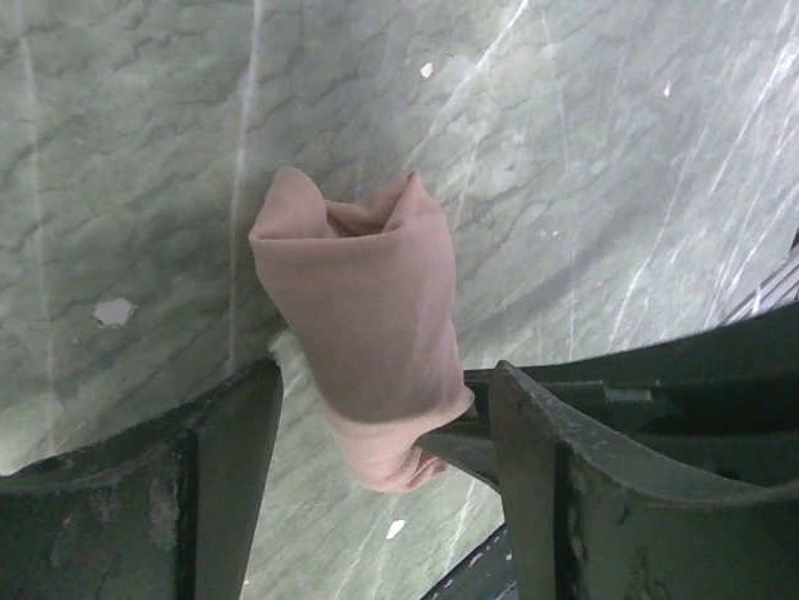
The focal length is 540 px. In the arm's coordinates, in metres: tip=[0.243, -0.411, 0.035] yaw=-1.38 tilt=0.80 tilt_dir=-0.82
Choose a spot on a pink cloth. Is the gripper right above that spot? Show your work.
Pink cloth: pixel (355, 261)
Where the gripper would land: (381, 366)
Offset right in the picture ≈ -0.017 m
Offset up in the picture ≈ 0.041 m
Picture right, in the arm's axes = (cos(yaw), sin(yaw)) = (cos(-1.38), sin(-1.38)) = (0.190, -0.982)
Picture up, in the arm's axes = (-sin(yaw), cos(yaw)) = (0.982, 0.190)
Move = offset right · picture right + offset up · picture up = -0.017 · (0.190, -0.982) + 0.041 · (0.982, 0.190) = (0.037, 0.024) m
New position = tip + move = (0.243, -0.411) + (0.037, 0.024) = (0.280, -0.387) m
Distance to move = √(0.037² + 0.024²) = 0.044 m
Lined up (within 0.02 m)? 0.044 ≥ 0.02, so no
